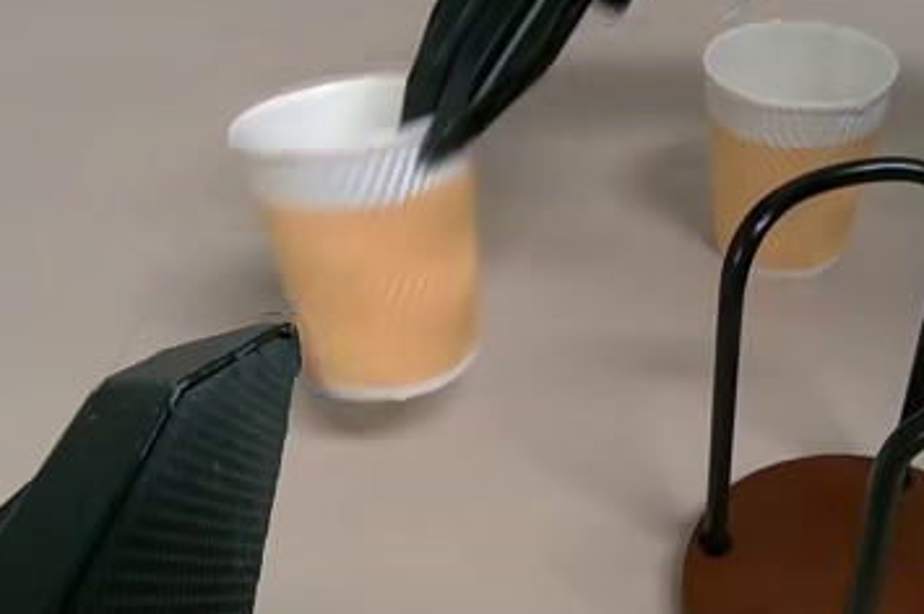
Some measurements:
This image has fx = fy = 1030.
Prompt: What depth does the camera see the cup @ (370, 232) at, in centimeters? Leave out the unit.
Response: 30.2

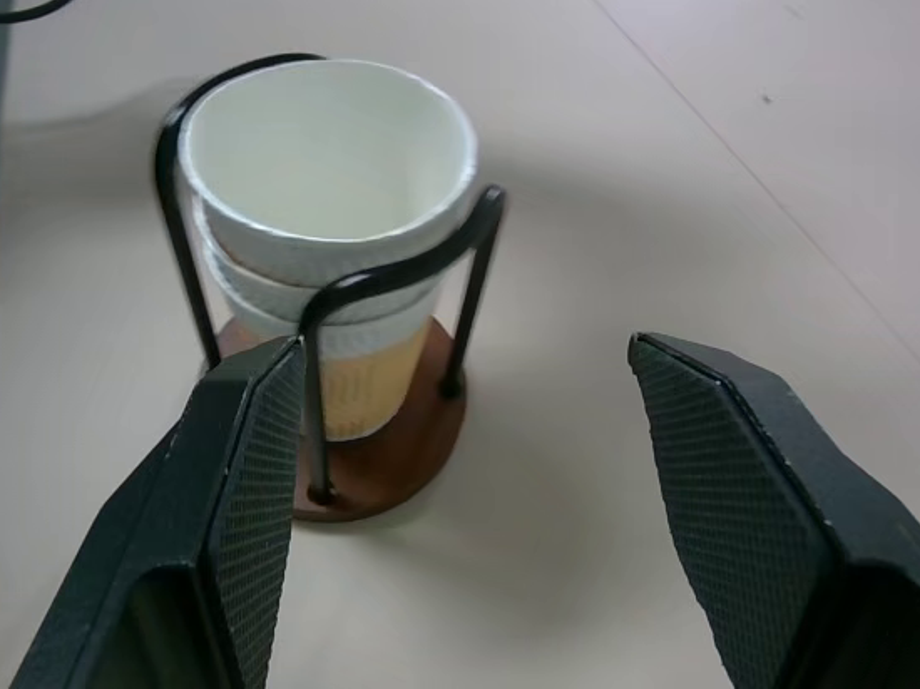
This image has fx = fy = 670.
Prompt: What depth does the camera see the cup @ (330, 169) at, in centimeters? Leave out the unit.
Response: 19.9

